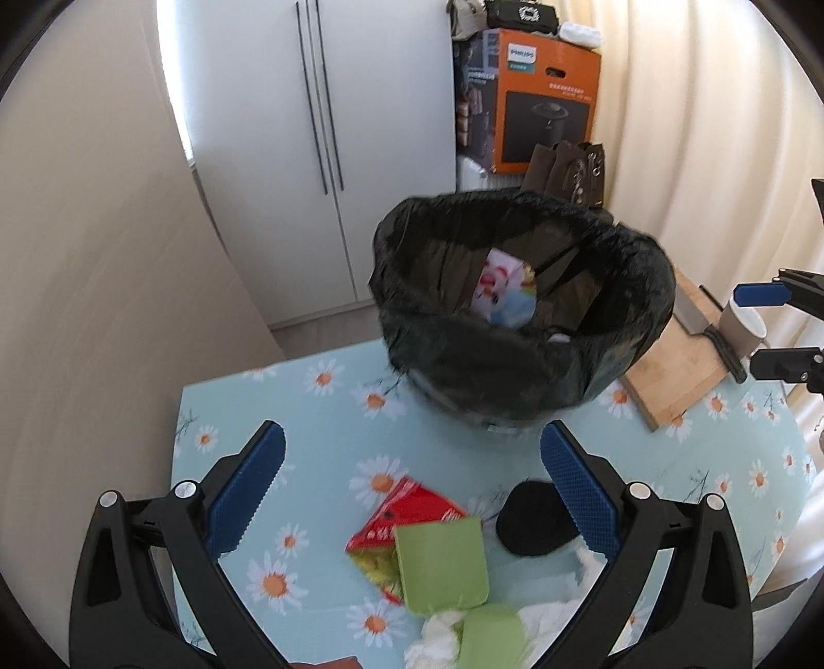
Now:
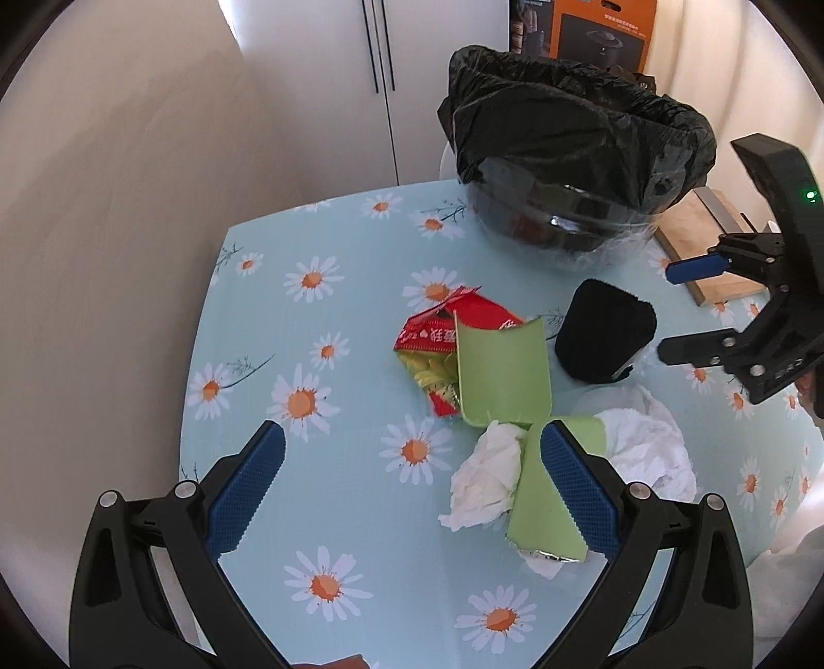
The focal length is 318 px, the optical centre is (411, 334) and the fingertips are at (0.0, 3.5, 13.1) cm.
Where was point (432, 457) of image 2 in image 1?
[390, 628]
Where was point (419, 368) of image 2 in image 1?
[369, 568]
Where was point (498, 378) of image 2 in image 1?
[439, 571]
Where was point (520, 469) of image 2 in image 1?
[458, 647]
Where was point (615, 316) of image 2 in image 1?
[548, 506]
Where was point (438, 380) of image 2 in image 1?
[386, 578]
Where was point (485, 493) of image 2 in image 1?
[431, 664]
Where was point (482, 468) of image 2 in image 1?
[425, 651]
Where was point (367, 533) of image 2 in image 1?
out of view
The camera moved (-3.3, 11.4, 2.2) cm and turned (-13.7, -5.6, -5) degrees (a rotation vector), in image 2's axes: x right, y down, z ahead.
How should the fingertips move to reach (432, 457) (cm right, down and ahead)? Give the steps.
In image 1: (390, 628)
Lens distortion: too large to triangulate
Depth by eye: about 22.6 cm
Right of the camera: about 1.6 cm
Down from the camera: about 9.2 cm
From the fingertips = (right, down, depth) - fingertips = (1.6, 9.2, 22.6) - (0.0, 3.5, 13.1) = (1.6, 5.7, 9.5) cm
Is that point where the fingertips would close? no
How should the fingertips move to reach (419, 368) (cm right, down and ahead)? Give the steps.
In image 1: (369, 568)
Lens distortion: too large to triangulate
Depth by eye: about 23.6 cm
Right of the camera = (x - centre x) * depth / focal length = (419 - 411) * 23.6 / 318 = 0.6 cm
Down from the camera = (y - centre y) * depth / focal length = (368 - 334) * 23.6 / 318 = 2.5 cm
From the fingertips = (right, down, depth) - fingertips = (0.6, 2.5, 23.6) - (0.0, 3.5, 13.1) = (0.6, -1.0, 10.5) cm
Is that point where the fingertips would close? no
